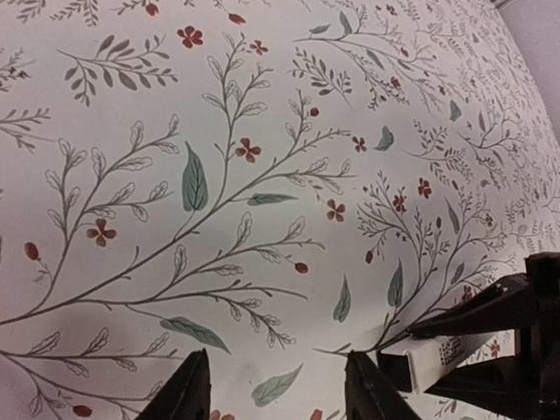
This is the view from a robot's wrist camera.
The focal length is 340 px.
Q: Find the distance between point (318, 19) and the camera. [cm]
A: 24.0
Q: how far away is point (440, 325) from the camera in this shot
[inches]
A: 6.9
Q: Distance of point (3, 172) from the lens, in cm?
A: 11.8
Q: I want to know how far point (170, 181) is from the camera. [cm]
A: 15.7
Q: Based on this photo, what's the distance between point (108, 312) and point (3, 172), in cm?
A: 7.9
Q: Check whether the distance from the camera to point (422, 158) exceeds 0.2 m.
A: Yep.
